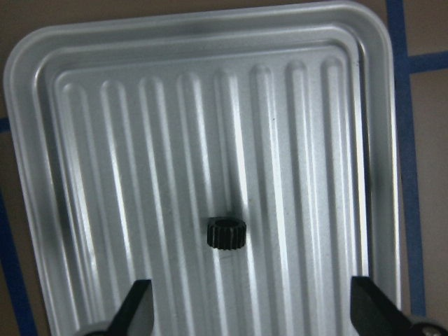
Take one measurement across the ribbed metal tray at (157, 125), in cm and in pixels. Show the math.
Actual span: about 20.2 cm
Opposite edges: (24, 195), (396, 163)
Span in the image = sqrt((396 - 24)^2 + (195 - 163)^2) = 373 px
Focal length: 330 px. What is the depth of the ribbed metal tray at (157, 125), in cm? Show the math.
Depth = focal length * actual span / span in the image = 330 * 20.2 / 373 = 17.9 cm
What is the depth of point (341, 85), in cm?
18.5
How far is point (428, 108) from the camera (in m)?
0.192
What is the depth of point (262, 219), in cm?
19.2
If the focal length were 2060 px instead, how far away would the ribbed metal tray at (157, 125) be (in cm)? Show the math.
Depth = focal length * actual span / span in the image = 2060 * 20.2 / 373 = 111.6 cm
